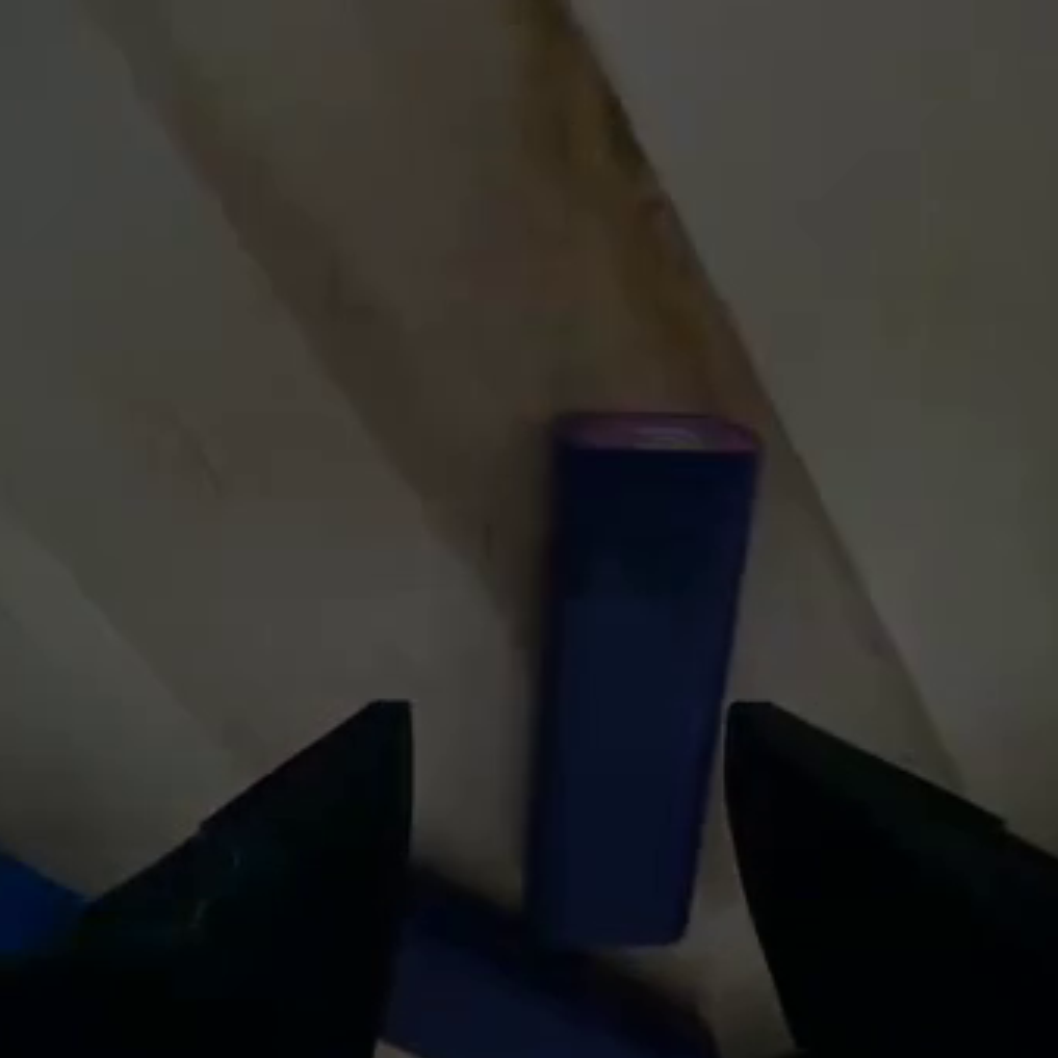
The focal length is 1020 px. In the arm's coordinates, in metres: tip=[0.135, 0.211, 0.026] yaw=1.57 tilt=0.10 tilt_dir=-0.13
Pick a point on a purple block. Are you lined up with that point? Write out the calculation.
Purple block: at (635, 669)
Where the gripper would land: (564, 635)
Offset right in the image ~ 0.009 m
Offset up in the image ~ -0.005 m
Image right, in the arm's axes = (cos(yaw), sin(yaw)) = (cos(1.57), sin(1.57)) = (0.001, 1.000)
Image up, in the arm's axes = (-sin(yaw), cos(yaw)) = (-1.000, 0.001)
Move = offset right * image right + offset up * image up = 0.009 * (0.001, 1.000) + (-0.005) * (-1.000, 0.001) = (0.005, 0.009) m
Target = tip + move = (0.135, 0.211) + (0.005, 0.009) = (0.140, 0.220) m
Length of the move = sqrt(0.005**2 + 0.009**2) = 0.010 m
Lined up (within 0.02 m)? 0.010 < 0.02, so yes
